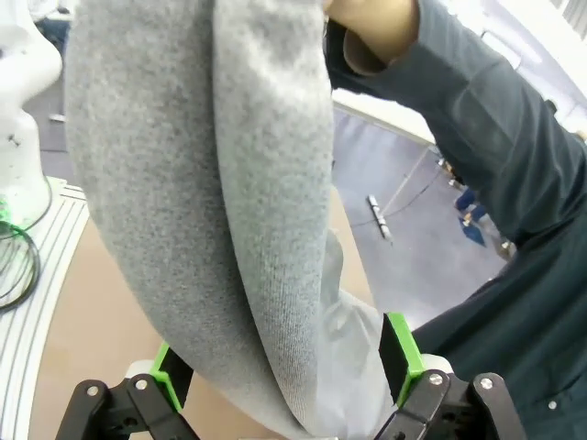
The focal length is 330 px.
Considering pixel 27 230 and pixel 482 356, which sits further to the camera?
pixel 27 230

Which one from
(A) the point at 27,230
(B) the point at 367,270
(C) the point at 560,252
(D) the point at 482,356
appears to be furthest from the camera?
(B) the point at 367,270

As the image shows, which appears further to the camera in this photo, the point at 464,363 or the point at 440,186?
the point at 440,186

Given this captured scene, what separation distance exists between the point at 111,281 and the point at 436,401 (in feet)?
1.727

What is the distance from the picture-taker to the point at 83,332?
1.318ft

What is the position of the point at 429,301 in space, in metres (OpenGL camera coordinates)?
(0.925, -0.491, -2.106)

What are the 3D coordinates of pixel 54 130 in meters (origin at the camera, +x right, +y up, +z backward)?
(-1.841, 0.758, -2.015)

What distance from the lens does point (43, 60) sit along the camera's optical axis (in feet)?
1.508

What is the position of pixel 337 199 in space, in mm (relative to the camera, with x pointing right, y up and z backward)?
(123, 82, -916)

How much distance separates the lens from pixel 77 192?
0.737 meters

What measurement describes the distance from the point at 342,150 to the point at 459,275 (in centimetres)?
163.3

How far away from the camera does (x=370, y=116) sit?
5.602 ft

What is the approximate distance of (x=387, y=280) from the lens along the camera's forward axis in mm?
2096

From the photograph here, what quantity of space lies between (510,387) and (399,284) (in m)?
1.777

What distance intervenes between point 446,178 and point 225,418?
4.076 meters

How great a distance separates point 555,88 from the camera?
3516 millimetres

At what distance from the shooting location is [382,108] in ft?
6.201

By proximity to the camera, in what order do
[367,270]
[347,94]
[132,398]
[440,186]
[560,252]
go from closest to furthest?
1. [132,398]
2. [560,252]
3. [347,94]
4. [367,270]
5. [440,186]

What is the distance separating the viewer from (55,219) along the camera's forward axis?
0.653 meters

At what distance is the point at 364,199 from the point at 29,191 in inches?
95.92

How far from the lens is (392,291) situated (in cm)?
203.2

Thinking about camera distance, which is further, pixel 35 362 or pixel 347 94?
pixel 347 94

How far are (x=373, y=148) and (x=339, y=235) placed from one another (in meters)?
3.053
